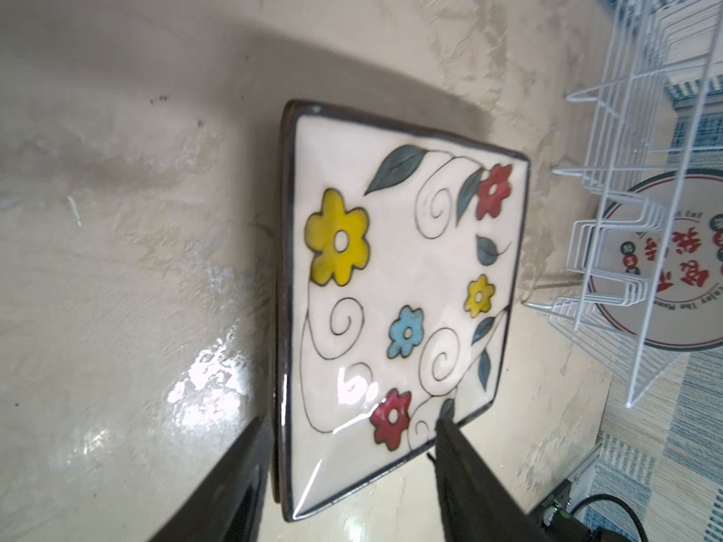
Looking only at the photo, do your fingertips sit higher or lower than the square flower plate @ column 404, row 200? Lower
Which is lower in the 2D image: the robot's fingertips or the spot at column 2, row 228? The robot's fingertips
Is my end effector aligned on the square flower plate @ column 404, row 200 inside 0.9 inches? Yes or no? No
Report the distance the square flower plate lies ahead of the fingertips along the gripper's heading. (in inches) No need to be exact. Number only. 4
